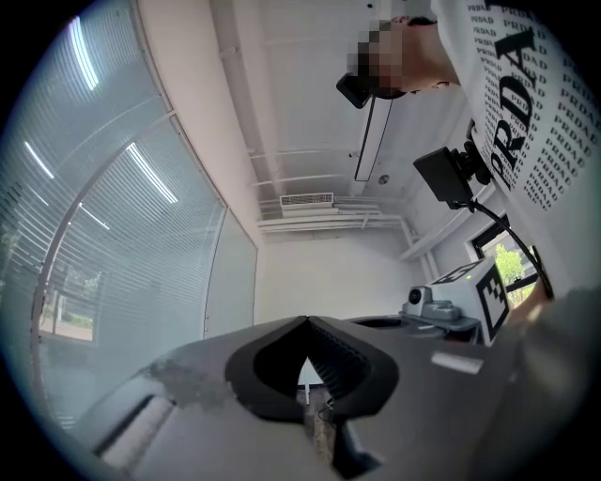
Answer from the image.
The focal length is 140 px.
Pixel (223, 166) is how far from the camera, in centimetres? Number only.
122.5

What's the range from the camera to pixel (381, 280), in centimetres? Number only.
224.1

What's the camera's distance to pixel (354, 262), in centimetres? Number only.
241.8

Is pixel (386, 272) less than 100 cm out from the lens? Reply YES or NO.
NO

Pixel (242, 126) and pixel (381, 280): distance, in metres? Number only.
3.136

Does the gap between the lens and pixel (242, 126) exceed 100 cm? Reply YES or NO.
YES

